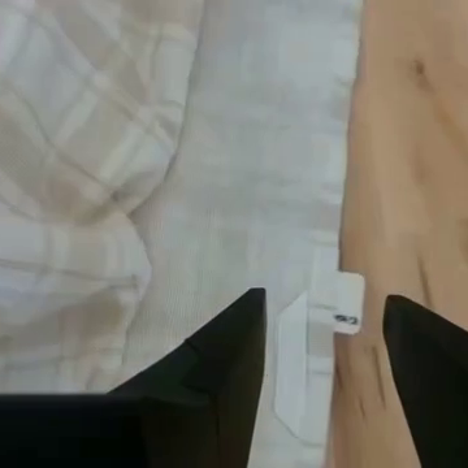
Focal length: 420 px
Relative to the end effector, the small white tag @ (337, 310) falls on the right.
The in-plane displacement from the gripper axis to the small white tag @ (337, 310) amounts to 19 millimeters to the right and 78 millimeters down.
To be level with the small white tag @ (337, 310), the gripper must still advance 131 millimeters.
